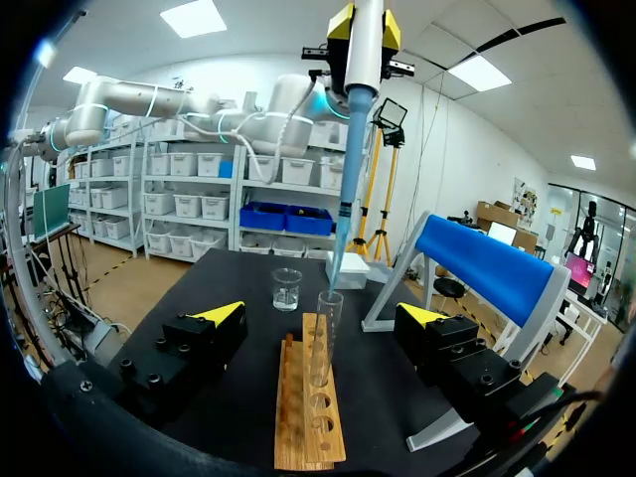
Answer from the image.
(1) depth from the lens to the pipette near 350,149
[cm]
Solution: 12.4cm
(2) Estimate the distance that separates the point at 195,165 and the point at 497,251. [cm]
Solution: 229.7cm
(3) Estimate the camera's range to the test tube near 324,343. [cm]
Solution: 17.7cm
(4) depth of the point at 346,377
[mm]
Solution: 286mm
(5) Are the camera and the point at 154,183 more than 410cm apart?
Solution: No
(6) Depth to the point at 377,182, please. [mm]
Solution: 2387mm
